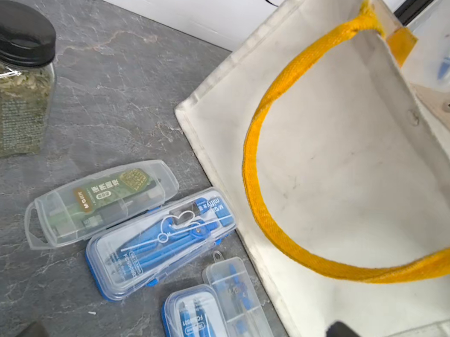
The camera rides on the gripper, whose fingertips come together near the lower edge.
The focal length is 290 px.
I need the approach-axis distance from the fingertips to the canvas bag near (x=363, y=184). About 167 millimeters along the axis.
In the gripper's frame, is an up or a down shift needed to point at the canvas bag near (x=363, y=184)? You'd move down.
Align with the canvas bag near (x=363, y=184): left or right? Right, no doubt.
